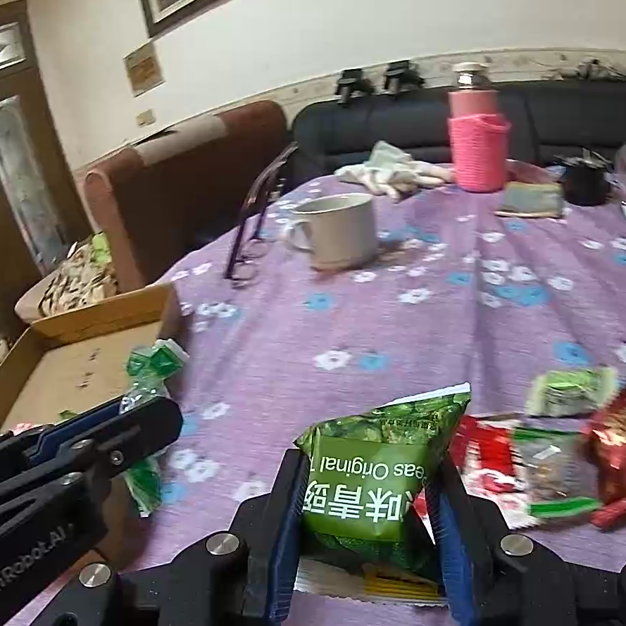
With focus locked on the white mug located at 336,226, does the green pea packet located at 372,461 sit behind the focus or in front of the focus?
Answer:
In front of the focus
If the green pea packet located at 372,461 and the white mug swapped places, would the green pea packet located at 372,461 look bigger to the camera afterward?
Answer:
No
